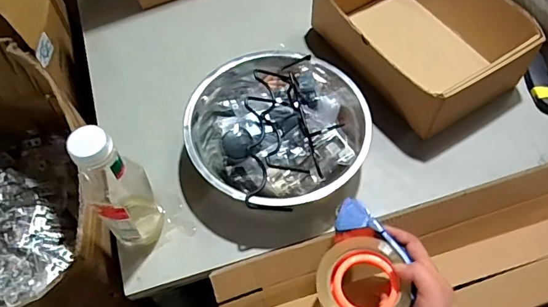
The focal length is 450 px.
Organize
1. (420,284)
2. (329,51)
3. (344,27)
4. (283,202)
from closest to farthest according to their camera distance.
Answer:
(420,284)
(283,202)
(344,27)
(329,51)

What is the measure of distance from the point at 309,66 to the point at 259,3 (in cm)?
24.9

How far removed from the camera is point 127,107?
727mm

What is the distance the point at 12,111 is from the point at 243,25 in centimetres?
47.3

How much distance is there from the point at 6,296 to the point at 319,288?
0.570 meters

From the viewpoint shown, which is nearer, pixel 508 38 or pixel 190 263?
pixel 190 263

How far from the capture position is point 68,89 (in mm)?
928

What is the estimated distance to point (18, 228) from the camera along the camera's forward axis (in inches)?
32.75

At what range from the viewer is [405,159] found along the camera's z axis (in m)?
0.664

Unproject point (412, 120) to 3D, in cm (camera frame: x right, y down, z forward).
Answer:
(20.4, -4.8, 66.8)

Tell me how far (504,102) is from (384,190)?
270 mm

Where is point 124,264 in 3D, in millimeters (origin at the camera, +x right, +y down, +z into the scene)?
(-193, 144, 587)

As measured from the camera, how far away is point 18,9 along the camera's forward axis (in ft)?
2.622

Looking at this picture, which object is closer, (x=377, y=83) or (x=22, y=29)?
(x=377, y=83)

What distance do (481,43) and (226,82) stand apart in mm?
437

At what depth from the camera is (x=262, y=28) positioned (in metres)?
0.821

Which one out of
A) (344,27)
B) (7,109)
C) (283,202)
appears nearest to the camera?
(283,202)

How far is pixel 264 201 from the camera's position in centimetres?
57.0

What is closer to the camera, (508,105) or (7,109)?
(508,105)

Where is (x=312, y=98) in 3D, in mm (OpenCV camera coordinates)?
(55, -77, 640)

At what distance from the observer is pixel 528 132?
0.696 m

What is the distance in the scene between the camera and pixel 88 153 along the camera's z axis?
44.1cm

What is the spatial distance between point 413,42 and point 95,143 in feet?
1.925
